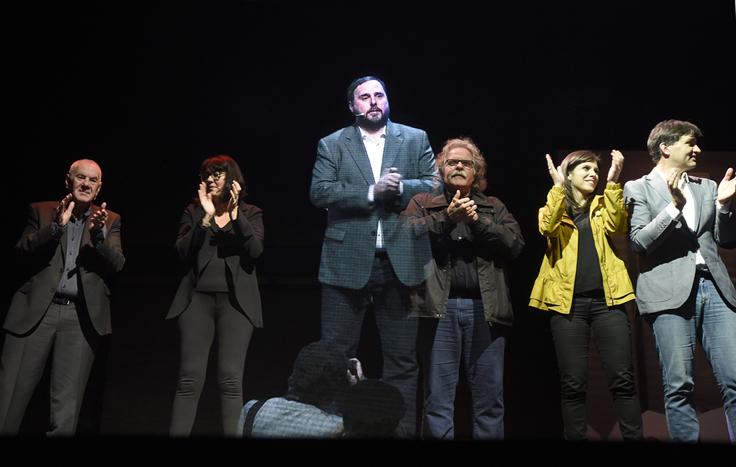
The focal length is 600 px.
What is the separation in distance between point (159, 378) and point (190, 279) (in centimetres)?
53

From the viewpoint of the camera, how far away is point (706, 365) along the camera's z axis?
10.0 ft

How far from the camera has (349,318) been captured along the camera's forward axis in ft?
10.1

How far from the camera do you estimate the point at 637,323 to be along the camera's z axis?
3080 millimetres

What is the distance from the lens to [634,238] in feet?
9.93

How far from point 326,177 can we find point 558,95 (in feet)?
4.50

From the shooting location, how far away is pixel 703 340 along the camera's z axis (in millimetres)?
2926

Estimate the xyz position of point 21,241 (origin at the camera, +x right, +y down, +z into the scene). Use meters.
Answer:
(-1.87, 0.04, 3.26)

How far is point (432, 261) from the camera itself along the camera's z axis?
3004 millimetres

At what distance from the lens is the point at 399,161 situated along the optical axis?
10.4 feet

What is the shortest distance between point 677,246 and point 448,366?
130cm

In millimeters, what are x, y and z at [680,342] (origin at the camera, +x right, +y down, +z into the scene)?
(1477, 512, 2852)

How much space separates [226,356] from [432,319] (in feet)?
3.38

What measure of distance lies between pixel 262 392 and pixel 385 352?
2.15 ft

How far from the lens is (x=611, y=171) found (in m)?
3.10

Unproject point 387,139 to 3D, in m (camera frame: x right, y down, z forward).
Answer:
(0.10, -0.50, 3.23)

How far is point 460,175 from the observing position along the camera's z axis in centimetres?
313

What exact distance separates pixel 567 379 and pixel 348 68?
203 centimetres
